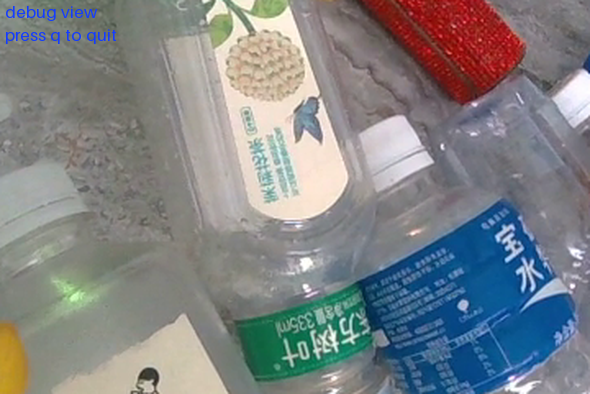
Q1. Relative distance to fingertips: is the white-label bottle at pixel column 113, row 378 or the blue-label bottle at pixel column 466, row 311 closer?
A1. white-label bottle

